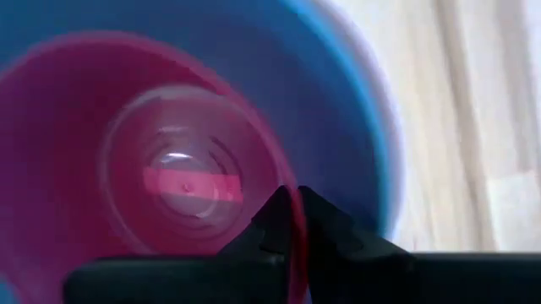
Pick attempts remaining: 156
(1) Distance from camera: which is greater, pixel (x=124, y=165) or pixel (x=59, y=84)?
Solution: pixel (x=124, y=165)
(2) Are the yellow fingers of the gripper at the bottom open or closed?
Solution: The gripper fingers are black, not yellow, and they are closed around the rim of a container.
(3) is the camera less than 34 cm away from the magenta bowl at (x=169, y=176)
Answer yes or no.
Solution: yes
(4) In terms of distance from the camera, by what margin does pixel (x=504, y=226) exceed pixel (x=55, y=149)?
Solution: 6.0 cm
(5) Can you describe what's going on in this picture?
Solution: A black gripper at the bottom of the view is at the rim of a pink, round, open container. Behind it is a larger blue round container, and a pale surface with a wood-like grain shows on the right. The picture is rather blurry.
(6) What distance is pixel (x=418, y=200) from the camera at?
Solution: 18.4 cm
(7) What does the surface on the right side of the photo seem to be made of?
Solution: It looks like light-coloured wood, or something with a wood-grain finish.
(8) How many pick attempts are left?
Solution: There are 156 pick attempts left.
